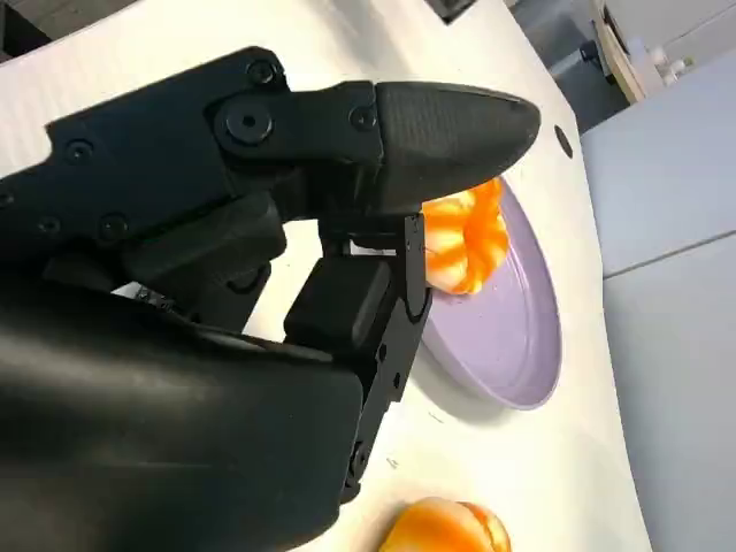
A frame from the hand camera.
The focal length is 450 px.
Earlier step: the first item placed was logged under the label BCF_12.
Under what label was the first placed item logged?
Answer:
The first placed item was logged under the label BCF_12.
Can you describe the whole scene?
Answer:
A black robotic gripper reaches in from the left over a pale tabletop. Near its tip is a light purple plate holding an orange and white bread-like item, and another bread-like item sits on the table at the bottom. Plain pale panels run along the right side.
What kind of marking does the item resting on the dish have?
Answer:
Orange and white streaks
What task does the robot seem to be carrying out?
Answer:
It seems to be moving bread-like items onto a plate.
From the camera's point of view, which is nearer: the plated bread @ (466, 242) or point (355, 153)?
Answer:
point (355, 153)
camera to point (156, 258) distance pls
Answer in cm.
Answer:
~6.9 centimeters
